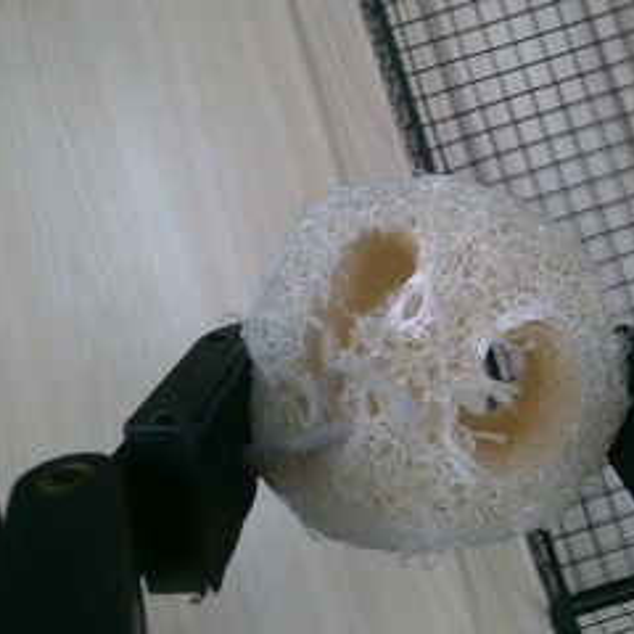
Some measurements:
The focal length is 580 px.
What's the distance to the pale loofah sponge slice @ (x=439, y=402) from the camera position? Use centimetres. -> 7.3 centimetres
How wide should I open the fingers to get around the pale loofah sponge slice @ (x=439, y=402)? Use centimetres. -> 4.9 centimetres
